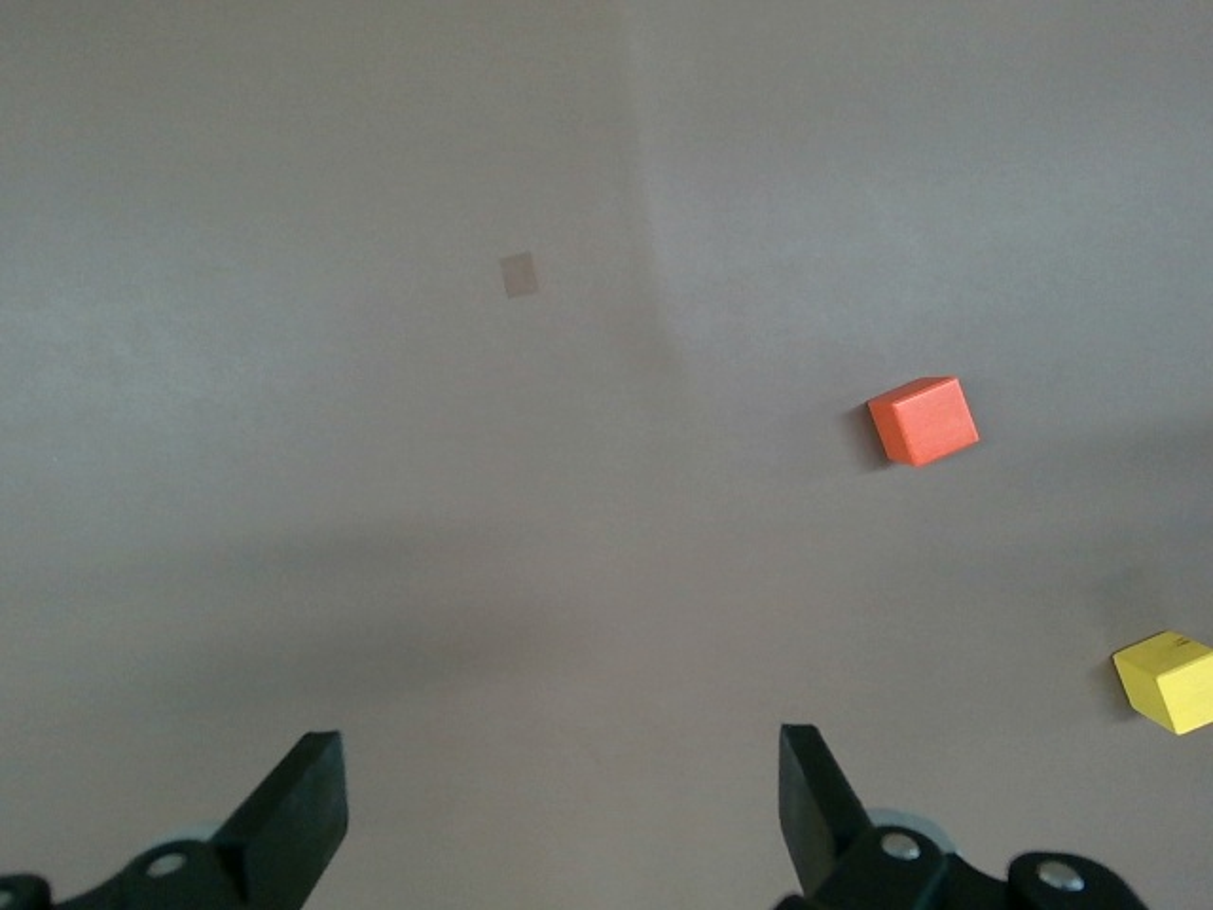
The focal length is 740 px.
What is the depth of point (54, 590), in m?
0.55
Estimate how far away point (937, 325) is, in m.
0.54
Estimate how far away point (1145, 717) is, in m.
0.58
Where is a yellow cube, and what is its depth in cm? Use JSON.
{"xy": [1162, 683], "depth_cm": 52.8}
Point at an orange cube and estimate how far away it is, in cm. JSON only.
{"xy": [925, 419], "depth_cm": 50.4}
